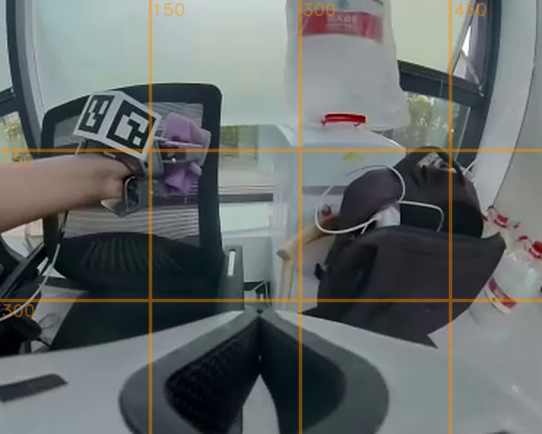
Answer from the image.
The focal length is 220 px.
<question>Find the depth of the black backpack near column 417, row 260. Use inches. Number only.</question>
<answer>11.0</answer>
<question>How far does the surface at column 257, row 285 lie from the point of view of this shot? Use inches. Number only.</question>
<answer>42.5</answer>
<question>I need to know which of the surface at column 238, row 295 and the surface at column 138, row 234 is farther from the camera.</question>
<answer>surface at column 138, row 234</answer>
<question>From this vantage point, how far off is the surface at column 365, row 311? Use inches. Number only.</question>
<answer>13.4</answer>
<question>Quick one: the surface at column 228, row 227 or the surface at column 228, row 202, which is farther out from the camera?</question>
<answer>surface at column 228, row 202</answer>
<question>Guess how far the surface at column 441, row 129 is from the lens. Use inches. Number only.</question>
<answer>48.1</answer>
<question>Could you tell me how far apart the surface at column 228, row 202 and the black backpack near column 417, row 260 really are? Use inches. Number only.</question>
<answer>40.0</answer>
